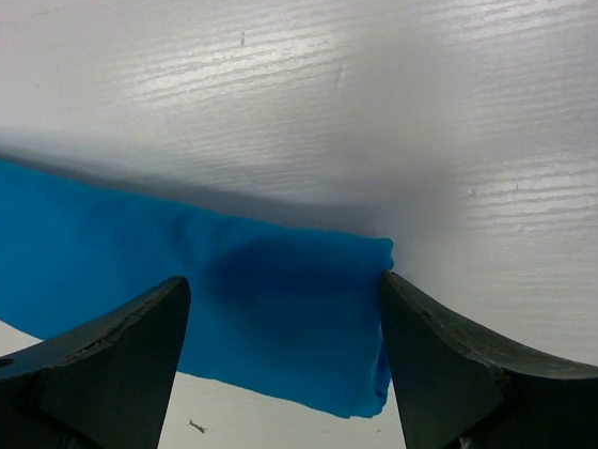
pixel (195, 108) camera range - 0.189m
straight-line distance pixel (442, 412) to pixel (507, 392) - 0.031m
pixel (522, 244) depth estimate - 0.177m
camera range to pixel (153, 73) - 0.188m
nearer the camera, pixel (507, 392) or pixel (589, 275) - Pixel (507, 392)
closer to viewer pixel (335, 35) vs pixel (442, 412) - Pixel (442, 412)
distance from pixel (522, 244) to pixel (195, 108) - 0.154m
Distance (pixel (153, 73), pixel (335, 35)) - 0.083m
